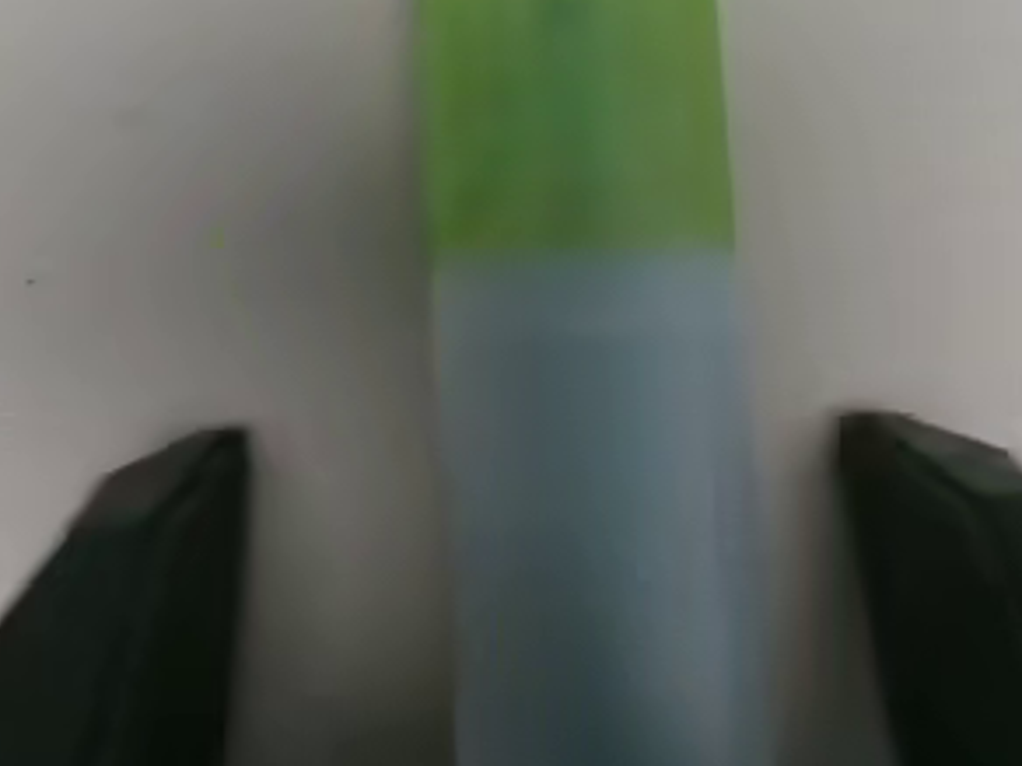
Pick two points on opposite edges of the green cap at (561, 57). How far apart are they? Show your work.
Physical size ≈ 2.5 cm
Endpoints: (422, 66), (716, 48)
Apparent size = √((716 − 422)² + (66 − 48)²) = 295 px
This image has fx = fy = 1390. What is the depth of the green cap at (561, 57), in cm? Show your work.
Depth = focal length × physical size / apparent size = 1390 × 2.5 / 295 = 11.8 cm
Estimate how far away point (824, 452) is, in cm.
12.2
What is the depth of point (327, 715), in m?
0.119
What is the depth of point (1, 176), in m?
0.125
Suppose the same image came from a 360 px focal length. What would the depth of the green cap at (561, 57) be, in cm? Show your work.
Depth = focal length × physical size / apparent size = 360 × 2.5 / 295 = 3.1 cm
